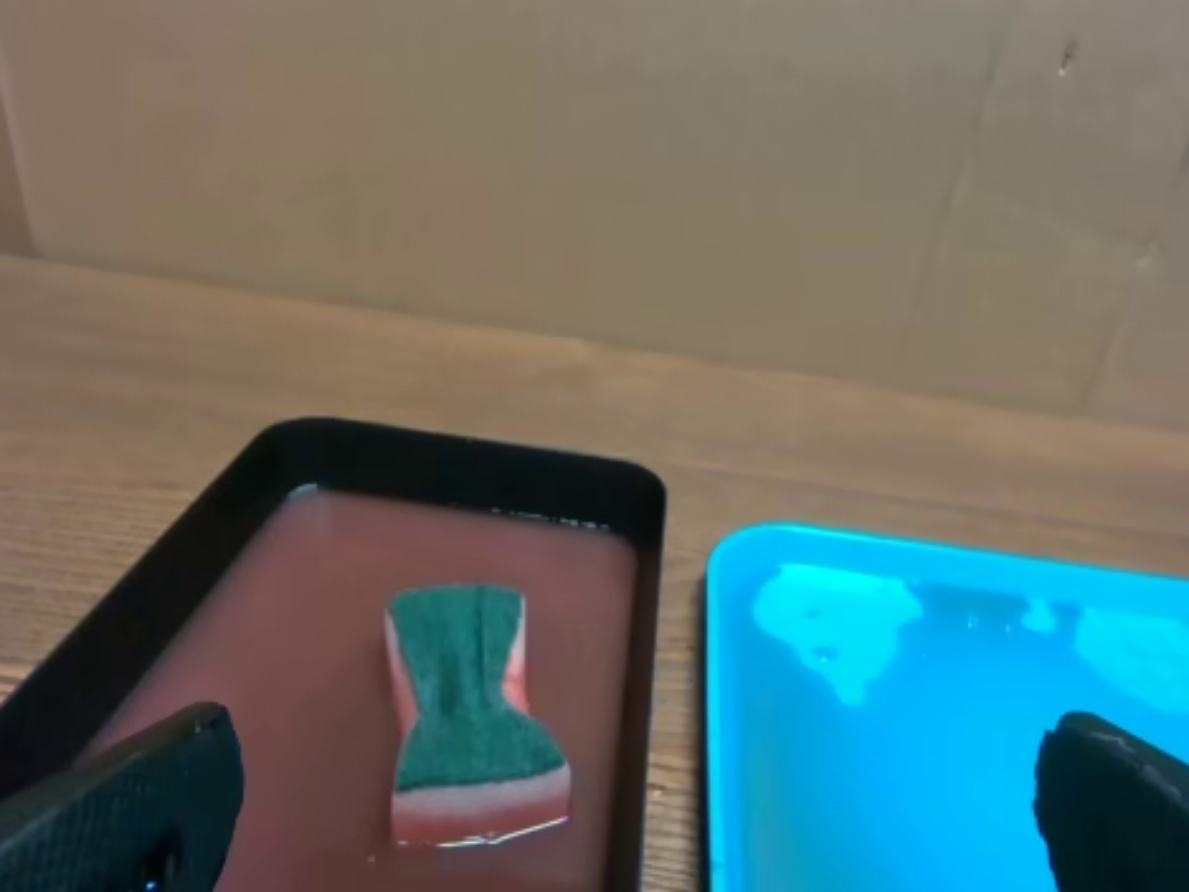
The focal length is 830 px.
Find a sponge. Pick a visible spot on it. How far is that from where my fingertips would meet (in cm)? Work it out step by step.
Where the fingertips would meet: at (634, 749), depth ~ 9.5 cm
Sponge: at (482, 774), depth ~ 24.9 cm
Ahead = object depth - fingertip depth = 24.9 - 9.5 = 15.4 cm
Right of the fingertips ~ -4.7 cm
Down from the fingertips ~ 6.2 cm
Distance = sqrt(ahead**2 + right**2 + down**2) = sqrt(15.4**2 + (-4.7)**2 + 6.2**2) = 17.3 cm
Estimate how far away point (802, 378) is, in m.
0.60
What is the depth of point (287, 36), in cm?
53.0
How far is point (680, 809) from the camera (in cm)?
28.0
